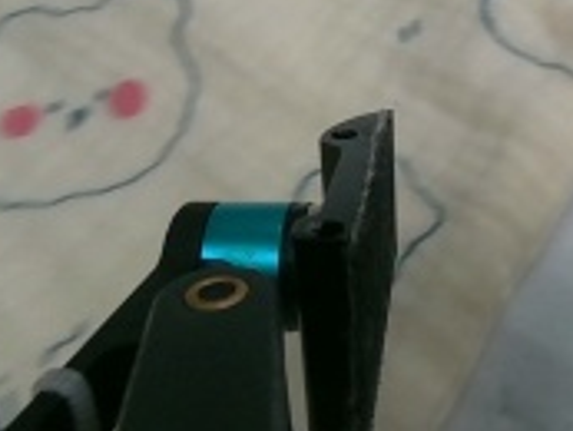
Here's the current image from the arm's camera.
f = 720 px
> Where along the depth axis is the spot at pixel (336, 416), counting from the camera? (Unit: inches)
3.0 inches from the camera.
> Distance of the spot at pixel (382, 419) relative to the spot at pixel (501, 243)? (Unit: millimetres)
approx 35 millimetres
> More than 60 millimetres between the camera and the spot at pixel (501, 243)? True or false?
true
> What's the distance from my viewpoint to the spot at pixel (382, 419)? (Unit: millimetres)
Estimated at 112 millimetres.
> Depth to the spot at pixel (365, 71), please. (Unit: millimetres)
143 millimetres from the camera.
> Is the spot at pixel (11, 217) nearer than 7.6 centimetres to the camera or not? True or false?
false
